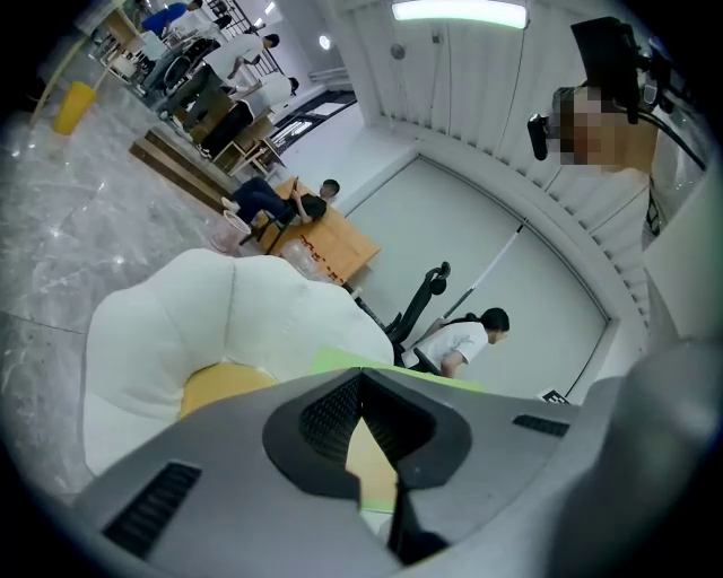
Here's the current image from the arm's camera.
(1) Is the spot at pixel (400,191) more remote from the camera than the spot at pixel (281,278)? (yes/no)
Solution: Yes.
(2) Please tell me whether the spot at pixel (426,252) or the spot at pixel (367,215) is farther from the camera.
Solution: The spot at pixel (367,215).
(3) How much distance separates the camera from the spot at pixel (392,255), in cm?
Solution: 177 cm.
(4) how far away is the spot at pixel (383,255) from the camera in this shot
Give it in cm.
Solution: 180 cm.
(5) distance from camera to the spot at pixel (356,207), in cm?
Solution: 205 cm.
